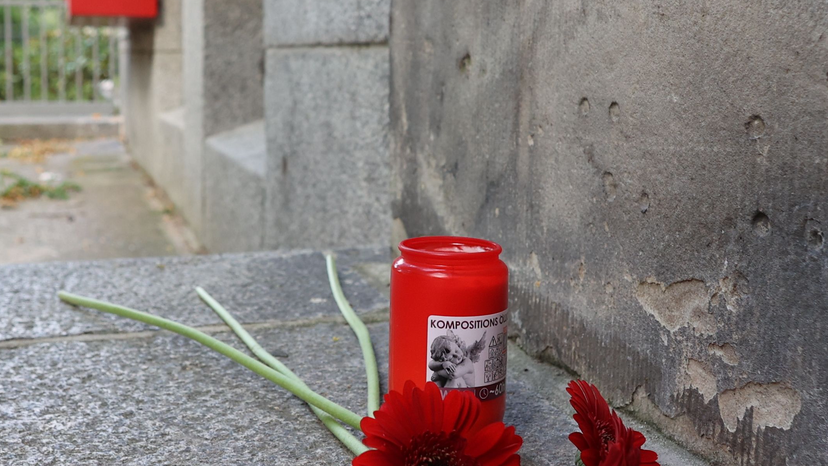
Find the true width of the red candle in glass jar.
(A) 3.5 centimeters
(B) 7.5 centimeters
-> B
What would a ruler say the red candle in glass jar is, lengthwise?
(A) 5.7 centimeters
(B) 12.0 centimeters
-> B
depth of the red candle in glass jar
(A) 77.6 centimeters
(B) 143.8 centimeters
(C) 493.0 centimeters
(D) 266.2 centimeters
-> A
